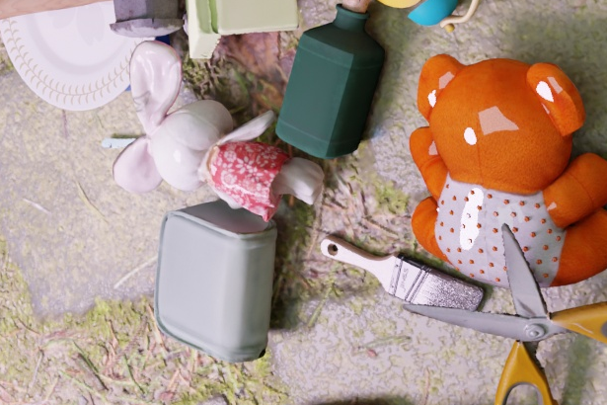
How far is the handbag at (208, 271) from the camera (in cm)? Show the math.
Endpoints: (220, 200), (220, 360)
Actual span ≈ 14.4 cm
Span in pixels = 360 − 200 = 160 px
Focal length ≈ 910 px
Distance from the camera = focal length × actual span ÷ span in pixels = 910 × 14.4 ÷ 160 = 81.9 cm
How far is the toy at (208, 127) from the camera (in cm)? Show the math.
Endpoints: (124, 147), (323, 188)
Actual span ≈ 17.5 cm
Span in pixels = √((323 − 124)² + (188 − 147)²) = 203 px
Distance from the camera = focal length × actual span ÷ span in pixels = 910 × 17.5 ÷ 203 = 78.4 cm
